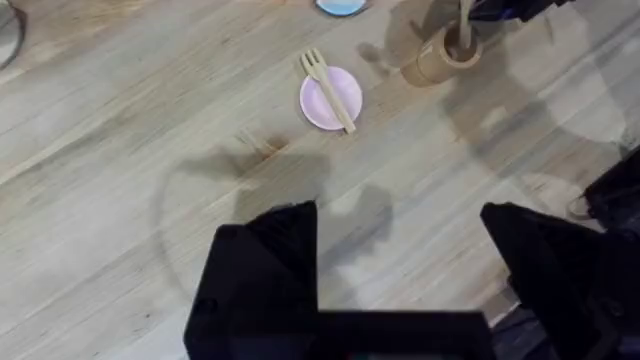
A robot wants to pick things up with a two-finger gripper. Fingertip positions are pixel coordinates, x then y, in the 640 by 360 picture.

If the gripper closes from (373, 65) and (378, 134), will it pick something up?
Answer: No

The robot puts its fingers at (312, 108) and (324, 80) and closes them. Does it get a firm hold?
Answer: No

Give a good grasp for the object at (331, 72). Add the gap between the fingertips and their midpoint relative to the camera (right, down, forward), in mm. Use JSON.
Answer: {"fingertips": [[297, 84], [362, 111]], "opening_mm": 90, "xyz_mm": [17, -108, 460]}

